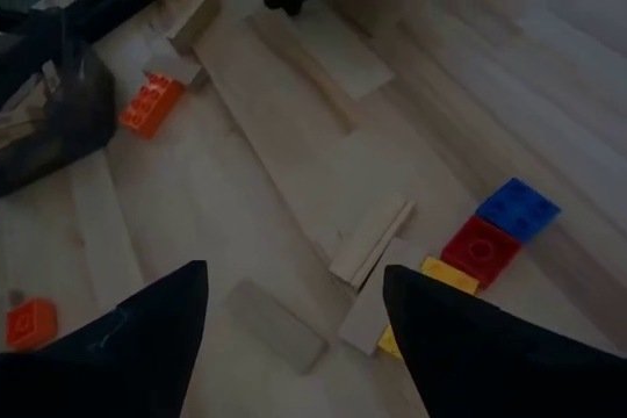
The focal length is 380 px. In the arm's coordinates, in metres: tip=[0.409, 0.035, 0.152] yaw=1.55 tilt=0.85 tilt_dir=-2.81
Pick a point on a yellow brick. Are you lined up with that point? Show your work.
Yellow brick: at (445, 268)
Going straight down, the gripper lands at: (367, 332)
Offset right in the image ≈ 0.050 m
Offset up in the image ≈ 0.035 m
Image right, in the arm's axes = (cos(yaw), sin(yaw)) = (cos(1.55), sin(1.55)) = (0.021, 1.000)
Image up, in the arm's axes = (-sin(yaw), cos(yaw)) = (-1.000, 0.021)
Move = offset right × image right + offset up × image up = 0.050 × (0.021, 1.000) + 0.035 × (-1.000, 0.021) = (-0.034, 0.051) m
New position = tip + move = (0.409, 0.035) + (-0.034, 0.051) = (0.375, 0.086) m
Distance to move = √((-0.034)² + 0.051²) = 0.061 m
Lined up (within 0.02 m)? 0.061 ≥ 0.02, so no
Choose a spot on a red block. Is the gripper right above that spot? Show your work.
Red block: at (482, 250)
Going straight down, the gripper lands at: (367, 332)
Offset right in the image ≈ 0.073 m
Offset up in the image ≈ 0.045 m
Image right, in the arm's axes = (cos(yaw), sin(yaw)) = (cos(1.55), sin(1.55)) = (0.021, 1.000)
Image up, in the arm's axes = (-sin(yaw), cos(yaw)) = (-1.000, 0.021)
Move = offset right × image right + offset up × image up = 0.073 × (0.021, 1.000) + 0.045 × (-1.000, 0.021) = (-0.043, 0.074) m
New position = tip + move = (0.409, 0.035) + (-0.043, 0.074) = (0.366, 0.109) m
Distance to move = √((-0.043)² + 0.074²) = 0.086 m
Lined up (within 0.02 m)? 0.086 ≥ 0.02, so no
